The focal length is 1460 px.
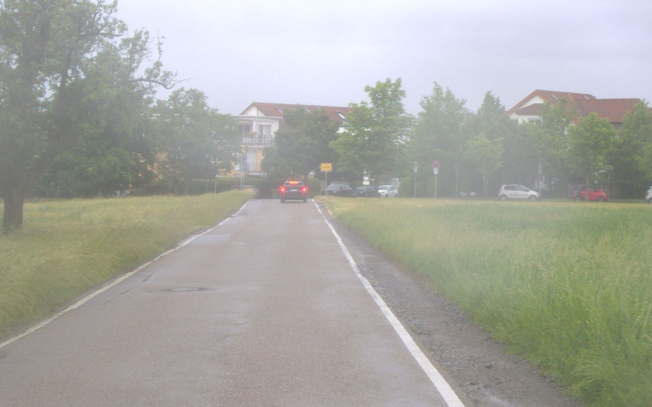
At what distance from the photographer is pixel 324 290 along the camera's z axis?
22.2 meters

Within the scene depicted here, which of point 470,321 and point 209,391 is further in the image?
point 470,321

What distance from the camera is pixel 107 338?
15.2 meters

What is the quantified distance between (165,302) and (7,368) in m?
6.96

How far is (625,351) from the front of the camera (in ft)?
35.9

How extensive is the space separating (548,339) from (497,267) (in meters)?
7.65

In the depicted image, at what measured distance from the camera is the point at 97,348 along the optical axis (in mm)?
14283

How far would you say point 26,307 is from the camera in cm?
1936

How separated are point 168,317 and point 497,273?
412 cm

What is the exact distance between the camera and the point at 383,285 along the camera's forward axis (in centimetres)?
2356

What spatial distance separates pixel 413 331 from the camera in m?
16.0

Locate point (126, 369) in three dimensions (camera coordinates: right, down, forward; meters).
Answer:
(-1.71, 1.41, 12.50)

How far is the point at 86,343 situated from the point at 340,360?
296 cm

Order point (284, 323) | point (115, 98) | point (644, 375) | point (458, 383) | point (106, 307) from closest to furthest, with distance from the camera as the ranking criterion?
point (644, 375) < point (458, 383) < point (284, 323) < point (106, 307) < point (115, 98)

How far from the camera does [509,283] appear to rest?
58.2 ft

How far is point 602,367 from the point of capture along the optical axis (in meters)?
10.9

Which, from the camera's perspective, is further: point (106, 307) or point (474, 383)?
point (106, 307)

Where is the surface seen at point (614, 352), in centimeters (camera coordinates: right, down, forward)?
(226, 116, 1145)

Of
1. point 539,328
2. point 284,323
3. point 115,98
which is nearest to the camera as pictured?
point 539,328

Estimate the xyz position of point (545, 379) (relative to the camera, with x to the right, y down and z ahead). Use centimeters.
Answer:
(184, 147, 1228)

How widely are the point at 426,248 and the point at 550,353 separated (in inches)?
588

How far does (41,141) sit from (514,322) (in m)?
28.0

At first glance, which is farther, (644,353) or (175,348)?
(175,348)
